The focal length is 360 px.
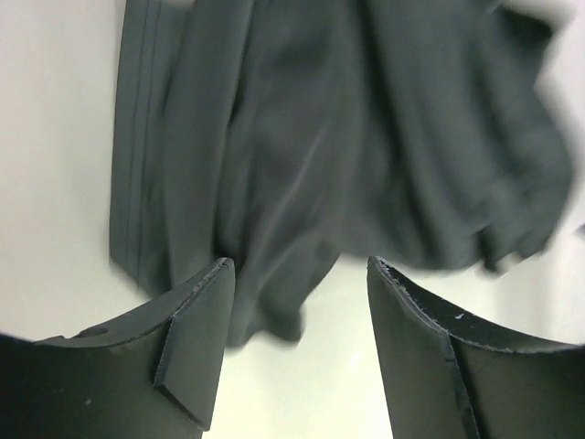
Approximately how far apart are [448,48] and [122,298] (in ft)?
1.016

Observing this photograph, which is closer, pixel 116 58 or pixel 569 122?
pixel 116 58

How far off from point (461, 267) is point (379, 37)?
0.194 metres

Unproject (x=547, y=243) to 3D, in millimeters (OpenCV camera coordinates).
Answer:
(267, 25, 377)

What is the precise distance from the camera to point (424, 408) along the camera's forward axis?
0.080 metres

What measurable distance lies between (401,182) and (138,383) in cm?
24.6

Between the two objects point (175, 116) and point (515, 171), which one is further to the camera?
point (515, 171)

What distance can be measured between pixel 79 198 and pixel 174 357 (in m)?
0.171

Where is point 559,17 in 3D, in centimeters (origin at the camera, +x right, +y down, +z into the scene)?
(26.8, -20.6, 36.1)

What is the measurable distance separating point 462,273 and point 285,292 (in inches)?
8.00

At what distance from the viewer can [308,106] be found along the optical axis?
23.8cm

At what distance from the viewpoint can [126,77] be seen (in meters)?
0.206

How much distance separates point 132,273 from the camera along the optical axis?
0.219 metres

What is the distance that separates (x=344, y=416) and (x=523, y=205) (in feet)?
0.838

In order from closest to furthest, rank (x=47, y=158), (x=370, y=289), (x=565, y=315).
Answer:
(x=370, y=289) < (x=47, y=158) < (x=565, y=315)

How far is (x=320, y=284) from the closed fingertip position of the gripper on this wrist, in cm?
14.1

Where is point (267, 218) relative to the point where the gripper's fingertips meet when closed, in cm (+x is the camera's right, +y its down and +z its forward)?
(-2.0, -2.0, 7.4)

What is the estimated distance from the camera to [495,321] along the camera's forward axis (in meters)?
0.376

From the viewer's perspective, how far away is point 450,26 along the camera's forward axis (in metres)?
0.291

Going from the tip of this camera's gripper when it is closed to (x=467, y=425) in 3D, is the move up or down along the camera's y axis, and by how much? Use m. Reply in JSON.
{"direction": "down", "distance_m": 0.018}

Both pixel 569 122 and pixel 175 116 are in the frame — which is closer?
pixel 175 116

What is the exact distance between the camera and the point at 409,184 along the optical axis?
0.275 metres

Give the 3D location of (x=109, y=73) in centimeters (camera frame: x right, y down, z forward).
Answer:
(-11.2, -8.7, 21.1)

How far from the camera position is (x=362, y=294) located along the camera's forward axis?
0.991 feet

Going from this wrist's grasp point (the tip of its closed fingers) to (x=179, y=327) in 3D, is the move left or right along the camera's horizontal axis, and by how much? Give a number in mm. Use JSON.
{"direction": "left", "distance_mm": 29}

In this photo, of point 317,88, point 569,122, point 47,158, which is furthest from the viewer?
point 569,122

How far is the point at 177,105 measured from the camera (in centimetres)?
20.8
